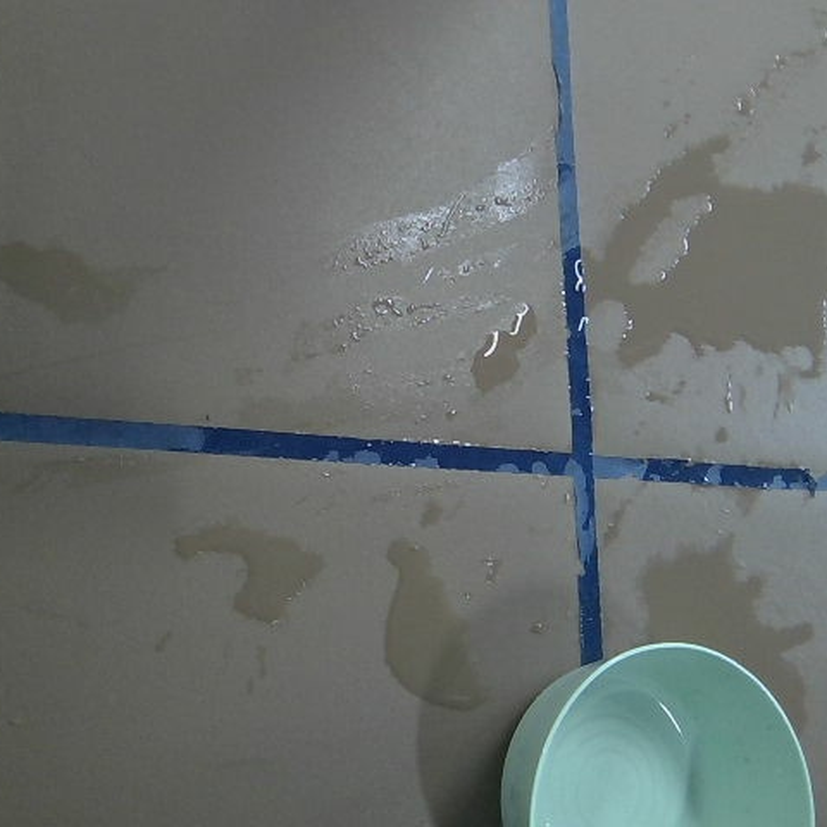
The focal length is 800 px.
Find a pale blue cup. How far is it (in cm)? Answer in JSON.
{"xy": [657, 736], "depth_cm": 32.3}
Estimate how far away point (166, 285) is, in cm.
30.2
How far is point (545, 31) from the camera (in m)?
0.385
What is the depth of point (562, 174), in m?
0.371
